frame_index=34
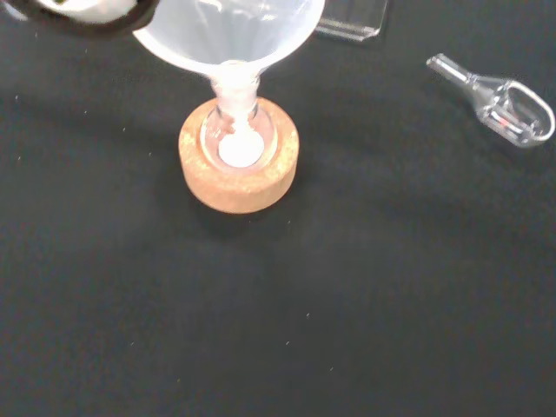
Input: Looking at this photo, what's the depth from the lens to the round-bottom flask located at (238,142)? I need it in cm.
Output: about 33.5 cm
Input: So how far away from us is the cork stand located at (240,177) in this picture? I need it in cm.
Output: about 33.7 cm
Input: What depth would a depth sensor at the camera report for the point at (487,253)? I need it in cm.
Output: about 35.4 cm
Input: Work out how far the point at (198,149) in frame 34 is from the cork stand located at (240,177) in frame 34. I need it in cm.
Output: about 3.5 cm
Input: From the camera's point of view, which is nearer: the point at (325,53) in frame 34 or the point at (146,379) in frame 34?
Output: the point at (146,379) in frame 34
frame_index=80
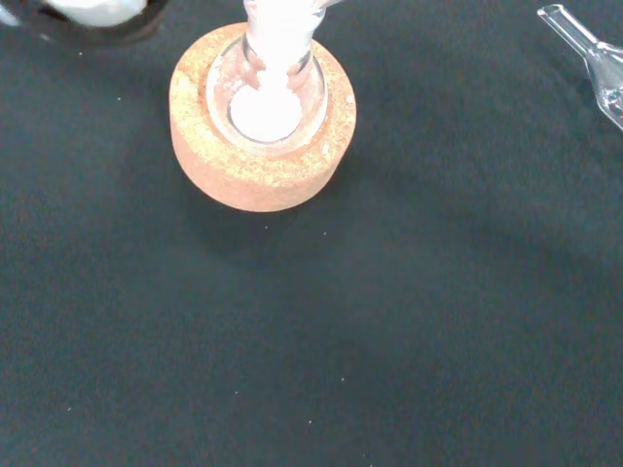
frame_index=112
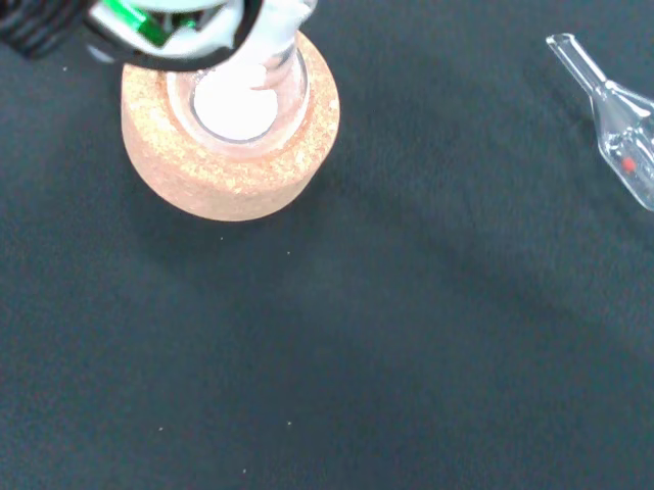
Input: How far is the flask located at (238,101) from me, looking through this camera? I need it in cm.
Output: about 22.3 cm
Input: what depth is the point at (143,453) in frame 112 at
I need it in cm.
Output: about 20.6 cm
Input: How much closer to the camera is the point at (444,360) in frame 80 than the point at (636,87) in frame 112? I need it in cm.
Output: 8.1 cm
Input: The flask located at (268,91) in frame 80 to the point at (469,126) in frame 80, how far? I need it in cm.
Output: about 11.8 cm
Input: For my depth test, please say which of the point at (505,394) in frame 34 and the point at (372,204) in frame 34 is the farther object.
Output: the point at (372,204) in frame 34
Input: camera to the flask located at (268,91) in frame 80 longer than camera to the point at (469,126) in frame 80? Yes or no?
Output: no
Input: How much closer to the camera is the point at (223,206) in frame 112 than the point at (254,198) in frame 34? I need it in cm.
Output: 11.3 cm
